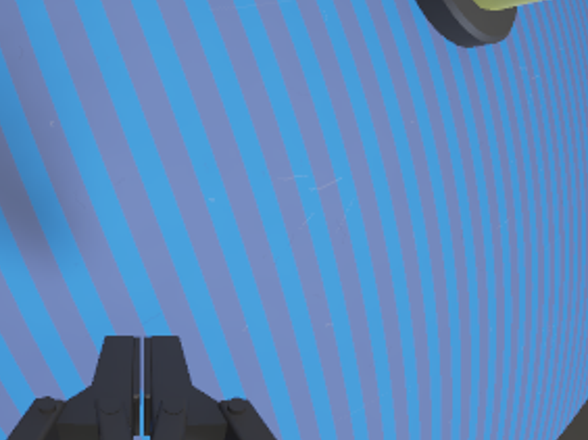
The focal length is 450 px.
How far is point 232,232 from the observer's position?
6.76 inches

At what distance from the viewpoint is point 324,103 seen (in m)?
0.186

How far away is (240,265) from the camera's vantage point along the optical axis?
0.576 ft

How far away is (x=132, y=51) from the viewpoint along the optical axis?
142 millimetres

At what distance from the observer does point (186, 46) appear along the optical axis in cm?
15.2

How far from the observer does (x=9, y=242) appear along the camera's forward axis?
0.421 ft

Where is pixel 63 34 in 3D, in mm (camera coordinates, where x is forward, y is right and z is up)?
(128, -75, 64)

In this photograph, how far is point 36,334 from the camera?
137 mm

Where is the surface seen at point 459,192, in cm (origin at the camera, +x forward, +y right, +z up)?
(24.2, 9.3, 1.4)

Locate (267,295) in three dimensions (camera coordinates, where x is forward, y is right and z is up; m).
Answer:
(0.184, -0.010, -0.031)

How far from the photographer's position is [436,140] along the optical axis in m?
0.226

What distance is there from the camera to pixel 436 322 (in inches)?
9.75
